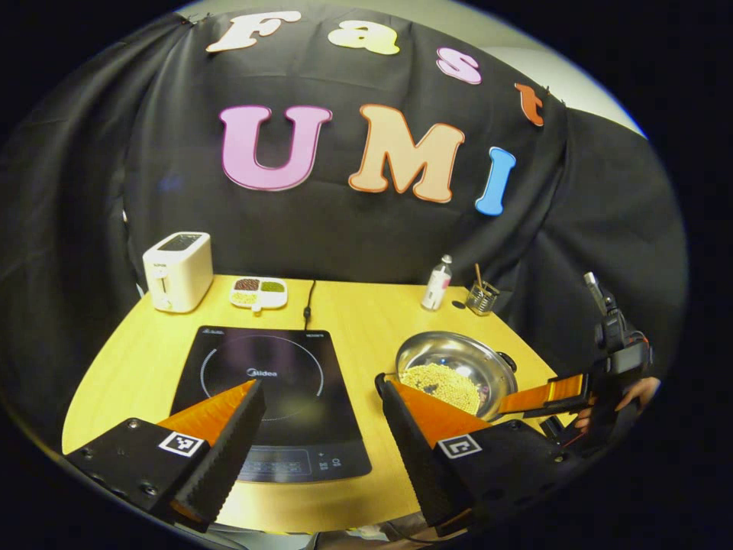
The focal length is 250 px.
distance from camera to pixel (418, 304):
0.750 m
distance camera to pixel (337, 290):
0.733 m
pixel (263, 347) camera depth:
0.385 m
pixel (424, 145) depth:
0.615 m
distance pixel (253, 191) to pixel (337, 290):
0.415 m
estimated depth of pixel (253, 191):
0.589 m
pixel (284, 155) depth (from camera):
0.559 m
